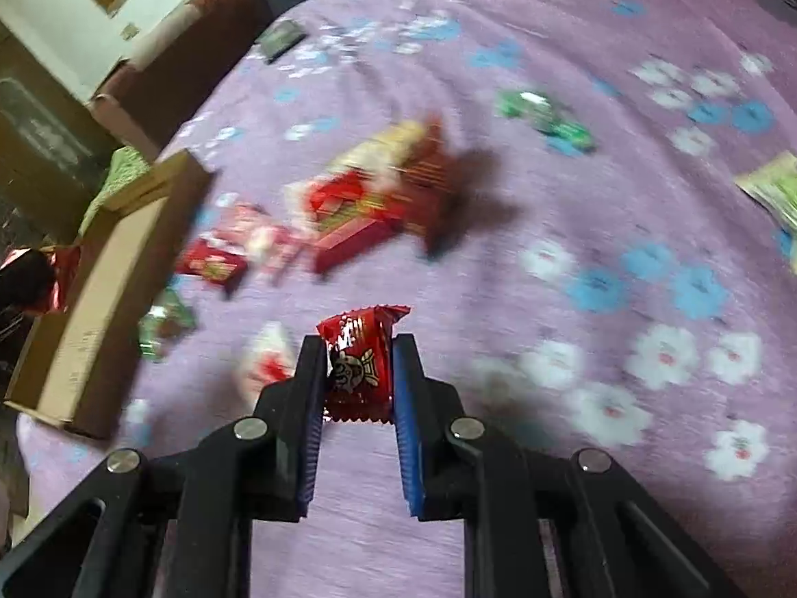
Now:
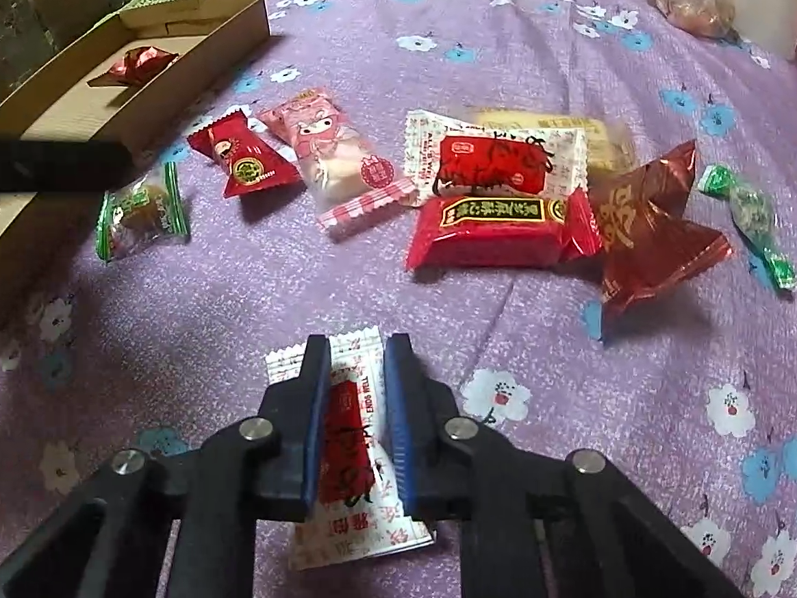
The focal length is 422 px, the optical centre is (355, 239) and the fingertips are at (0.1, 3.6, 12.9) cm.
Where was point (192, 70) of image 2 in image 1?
[166, 225]
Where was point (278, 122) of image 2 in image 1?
[226, 234]
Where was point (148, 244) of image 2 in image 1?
[177, 341]
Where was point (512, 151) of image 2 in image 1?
[340, 182]
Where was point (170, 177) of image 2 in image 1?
[176, 297]
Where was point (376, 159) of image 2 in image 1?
[277, 228]
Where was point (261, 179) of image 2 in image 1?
[226, 272]
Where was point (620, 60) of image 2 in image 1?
[433, 57]
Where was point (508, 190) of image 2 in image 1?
[348, 205]
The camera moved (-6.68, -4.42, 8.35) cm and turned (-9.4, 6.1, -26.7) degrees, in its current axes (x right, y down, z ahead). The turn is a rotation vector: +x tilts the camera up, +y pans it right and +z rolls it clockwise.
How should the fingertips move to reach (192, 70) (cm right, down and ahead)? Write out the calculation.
In image 1: (166, 225)
Lens distortion: large, but it mostly cancels out here
Without the rotation = (166, 225) rotated by (9.4, -6.1, 26.7) degrees = (149, 51)
Shift in x = 149 - 192 = -43 px
Pixels from centre = 149 - 355 = -206 px
Depth = (focal length * move right - pixels from centre * move ahead) / shift = (422 * (-6.68) - (-206) * 8.35) / (-43) = (-2818.96 - (-1720.1)) / (-43) = -1098.86 / (-43) = 25.6 cm
Right of the camera ≈ -11.1 cm
Down from the camera ≈ -11.5 cm
From the fingertips = (right, down, depth) - fingertips = (-11.1, -11.5, 25.6) - (0.1, 3.6, 12.9) = (-11.2, -15.1, 12.7) cm
Would closing now pinch that exact spot? no
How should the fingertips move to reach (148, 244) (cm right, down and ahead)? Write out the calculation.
In image 1: (177, 341)
Lens distortion: large, but it mostly cancels out here
Without the rotation = (177, 341) rotated by (9.4, -6.1, 26.7) degrees = (112, 171)
Shift in y = 171 - 244 = -73 px
Pixels from centre = 171 - 239 = -68 px
Depth = (focal length * move down - pixels from centre * move ahead) / shift = (422 * (-4.42) - (-68) * 8.35) / (-73) = (-1865.24 - (-567.8)) / (-73) = -1297.44 / (-73) = 17.8 cm
Right of the camera ≈ -9.6 cm
Down from the camera ≈ 0.2 cm
From the fingertips = (right, down, depth) - fingertips = (-9.6, 0.2, 17.8) - (0.1, 3.6, 12.9) = (-9.7, -3.4, 4.9) cm
Would closing now pinch that exact spot? no
